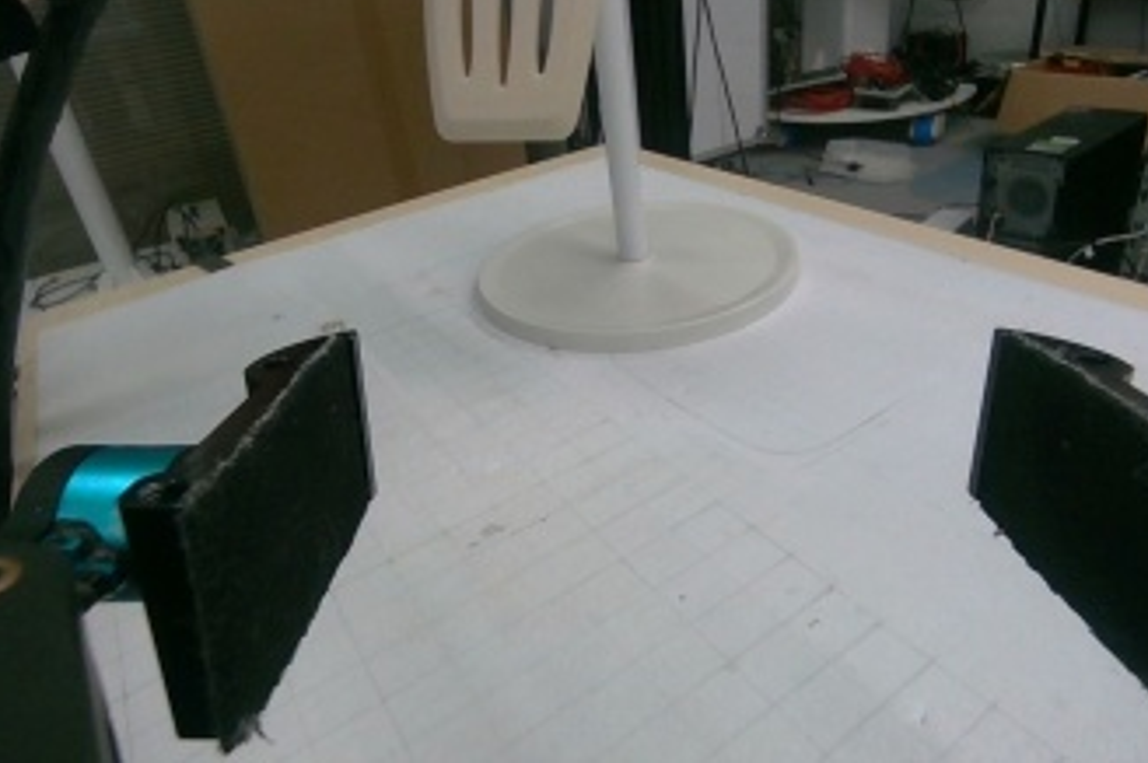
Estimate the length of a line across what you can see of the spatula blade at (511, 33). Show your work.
True size ≈ 6.9 cm
Opposite edges: (425, 33), (593, 33)
Size in the image = 593 - 425 = 168 px
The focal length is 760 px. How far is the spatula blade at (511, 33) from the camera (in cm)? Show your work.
Distance = focal length · true size / size in the image = 760 · 6.9 / 168 = 31.2 cm
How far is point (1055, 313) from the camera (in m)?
0.40
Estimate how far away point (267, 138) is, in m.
1.71
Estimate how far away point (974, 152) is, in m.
2.64
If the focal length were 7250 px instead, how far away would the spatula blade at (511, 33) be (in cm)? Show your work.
Distance = focal length · true size / size in the image = 7250 · 6.9 / 168 = 297.8 cm
